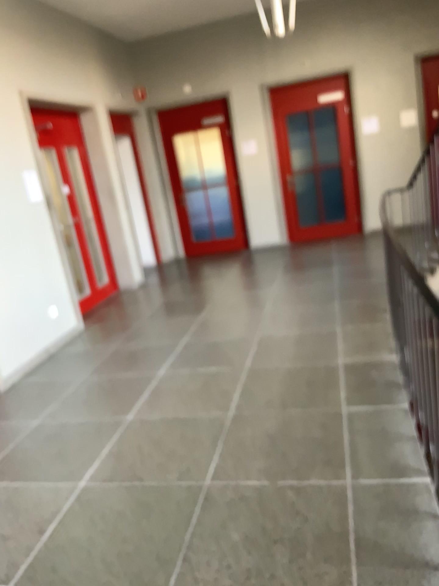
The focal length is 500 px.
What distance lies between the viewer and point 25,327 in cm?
452

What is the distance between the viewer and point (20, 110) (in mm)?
4754

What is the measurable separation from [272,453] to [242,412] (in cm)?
50

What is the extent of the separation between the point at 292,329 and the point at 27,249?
2.59 m

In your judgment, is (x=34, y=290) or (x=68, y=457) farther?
(x=34, y=290)

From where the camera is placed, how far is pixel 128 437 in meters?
3.01

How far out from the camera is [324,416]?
288cm

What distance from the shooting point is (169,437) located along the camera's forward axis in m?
2.94

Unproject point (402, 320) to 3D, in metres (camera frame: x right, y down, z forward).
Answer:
(1.01, 0.16, 2.75)

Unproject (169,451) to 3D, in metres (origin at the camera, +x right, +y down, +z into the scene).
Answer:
(-0.29, 0.90, 2.80)

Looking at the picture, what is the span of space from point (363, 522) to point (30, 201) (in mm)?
4109

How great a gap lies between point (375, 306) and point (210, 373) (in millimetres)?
1772

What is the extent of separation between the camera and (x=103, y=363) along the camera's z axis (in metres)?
4.28

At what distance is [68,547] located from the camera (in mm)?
2193

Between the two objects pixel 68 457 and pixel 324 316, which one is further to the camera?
pixel 324 316

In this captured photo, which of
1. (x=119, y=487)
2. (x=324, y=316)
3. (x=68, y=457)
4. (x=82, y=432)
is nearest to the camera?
(x=119, y=487)

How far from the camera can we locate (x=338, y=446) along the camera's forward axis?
2584mm

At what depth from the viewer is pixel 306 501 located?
2.23m

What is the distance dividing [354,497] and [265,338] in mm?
2064

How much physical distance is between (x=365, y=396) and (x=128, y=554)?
1649mm

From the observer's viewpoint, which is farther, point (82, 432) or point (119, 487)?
point (82, 432)

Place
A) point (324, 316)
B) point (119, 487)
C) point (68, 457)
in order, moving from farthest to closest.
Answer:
point (324, 316) → point (68, 457) → point (119, 487)

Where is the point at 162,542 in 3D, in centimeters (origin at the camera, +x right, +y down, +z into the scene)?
(-25, 107, 212)
